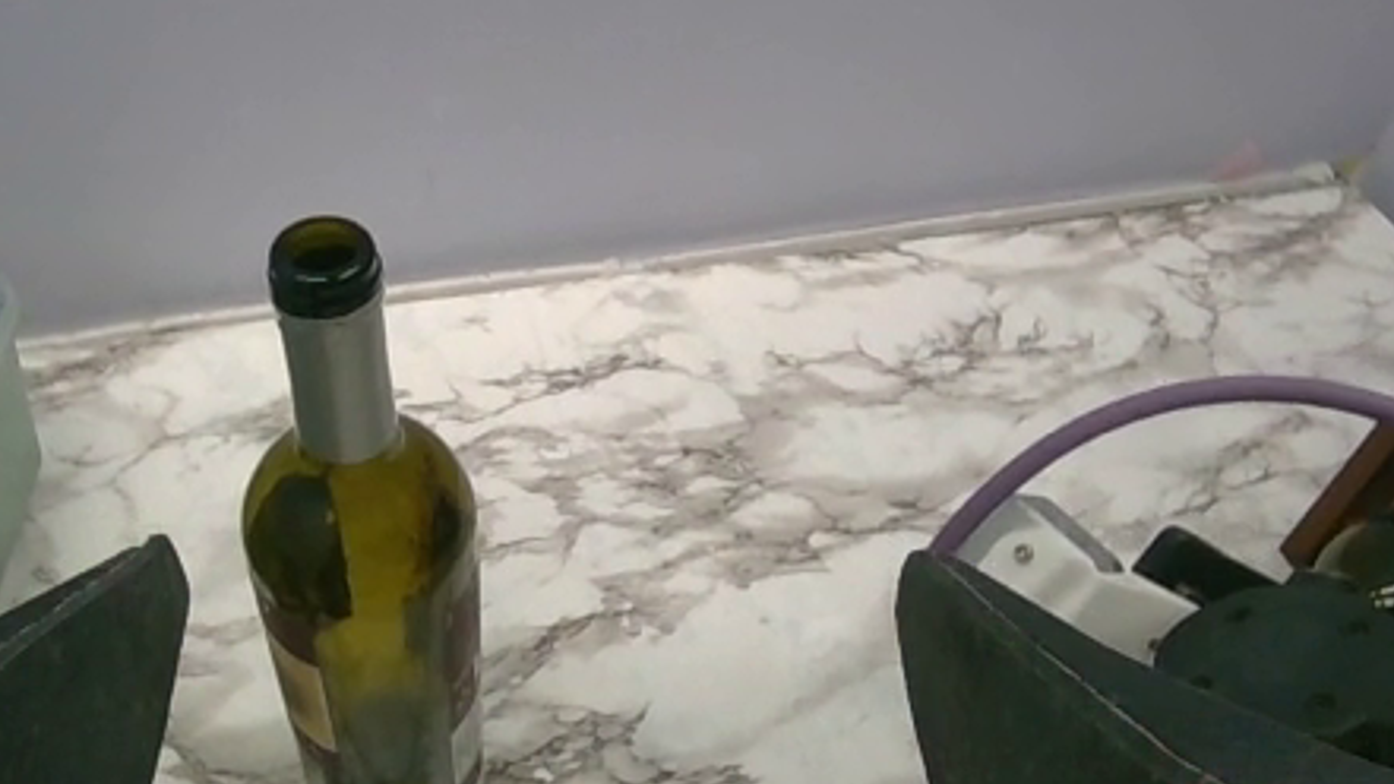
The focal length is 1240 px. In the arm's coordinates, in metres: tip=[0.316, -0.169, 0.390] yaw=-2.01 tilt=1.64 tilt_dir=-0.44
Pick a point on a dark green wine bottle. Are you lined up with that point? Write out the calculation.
Dark green wine bottle: at (355, 516)
Where the gripper would land if lowered vertically: below the image
Gap right in the image ≈ -0.051 m
Gap up in the image ≈ 0.145 m
Image right, in the arm's axes = (cos(yaw), sin(yaw)) = (cos(-2.01), sin(-2.01)) = (-0.425, -0.905)
Image up, in the arm's axes = (-sin(yaw), cos(yaw)) = (0.905, -0.425)
Move = gap right × image right + gap up × image up = -0.051 × (-0.425, -0.905) + 0.145 × (0.905, -0.425) = (0.153, -0.015) m
Goal = tip + move = (0.316, -0.169) + (0.153, -0.015) = (0.469, -0.184) m
Distance to move = √(0.153² + (-0.015)²) = 0.154 m
Lined up (within 0.02 m)? 0.154 ≥ 0.02, so no
